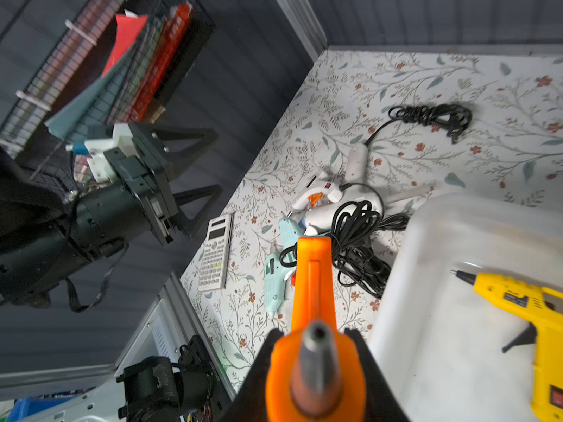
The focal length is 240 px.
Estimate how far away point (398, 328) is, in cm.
22.4
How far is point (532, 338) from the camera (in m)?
0.247
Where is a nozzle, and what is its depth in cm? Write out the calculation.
Position in the image: (317, 375)
Endpoints: (293, 368), (339, 368)
Apparent span = 339 − 293 = 46 px
Actual span ≈ 1.1 cm
Distance = focal length × actual span / apparent span = 240 × 1.1 / 46 = 5.7 cm
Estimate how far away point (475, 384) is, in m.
0.267
